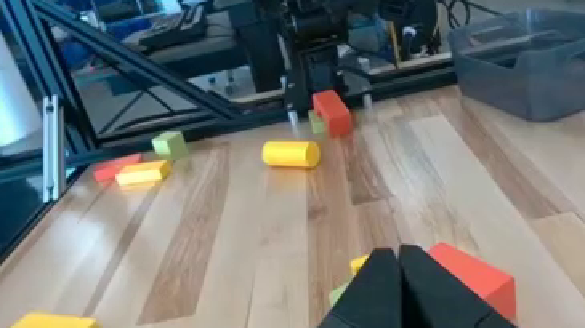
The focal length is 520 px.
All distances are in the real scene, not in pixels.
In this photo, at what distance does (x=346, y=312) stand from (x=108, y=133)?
80.8cm

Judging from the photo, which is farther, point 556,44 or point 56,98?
point 56,98

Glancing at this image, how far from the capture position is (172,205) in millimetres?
586

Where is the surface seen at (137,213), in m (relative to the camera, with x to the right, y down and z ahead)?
(-0.168, 0.055, 0.586)

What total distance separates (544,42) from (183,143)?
51.4 centimetres

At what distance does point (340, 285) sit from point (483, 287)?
0.369 feet

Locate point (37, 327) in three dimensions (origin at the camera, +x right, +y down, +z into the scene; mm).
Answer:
(-192, 124, 406)

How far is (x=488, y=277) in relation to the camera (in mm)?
306

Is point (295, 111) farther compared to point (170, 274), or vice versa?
point (295, 111)

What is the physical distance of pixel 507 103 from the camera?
1.918 feet

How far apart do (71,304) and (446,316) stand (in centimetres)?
44.3

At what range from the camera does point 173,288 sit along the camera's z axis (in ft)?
1.426

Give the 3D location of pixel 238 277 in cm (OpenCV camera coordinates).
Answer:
(-4.3, 9.3, 42.6)

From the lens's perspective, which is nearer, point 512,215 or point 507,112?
point 512,215

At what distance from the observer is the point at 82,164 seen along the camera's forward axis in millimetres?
782

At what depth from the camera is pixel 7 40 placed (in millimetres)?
792

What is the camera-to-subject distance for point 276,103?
30.93 inches

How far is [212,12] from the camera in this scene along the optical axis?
1.358m

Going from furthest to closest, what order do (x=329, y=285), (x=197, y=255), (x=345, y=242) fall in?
(x=197, y=255), (x=345, y=242), (x=329, y=285)

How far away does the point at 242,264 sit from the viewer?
17.38 inches

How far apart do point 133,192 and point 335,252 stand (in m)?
0.315

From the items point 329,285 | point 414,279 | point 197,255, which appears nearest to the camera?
point 414,279

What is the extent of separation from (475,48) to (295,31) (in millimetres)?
240
